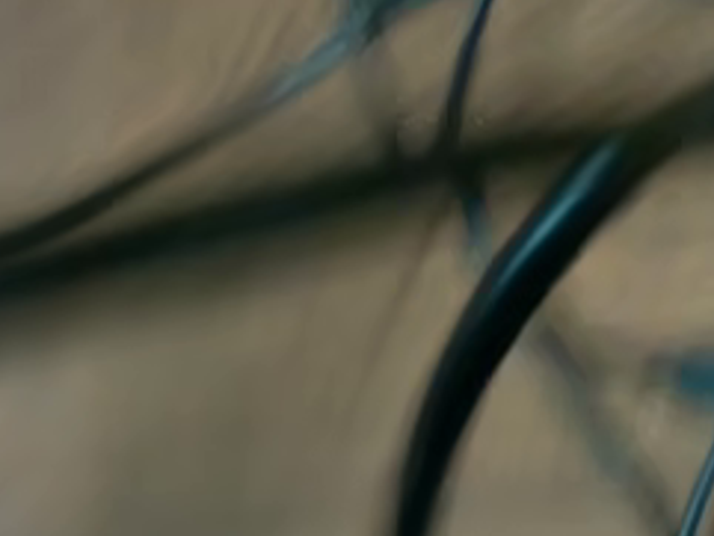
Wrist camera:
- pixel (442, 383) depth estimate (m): 0.29
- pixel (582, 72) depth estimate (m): 0.27
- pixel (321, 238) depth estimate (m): 0.35
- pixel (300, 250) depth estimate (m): 0.36
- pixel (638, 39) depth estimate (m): 0.26
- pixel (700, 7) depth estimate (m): 0.24
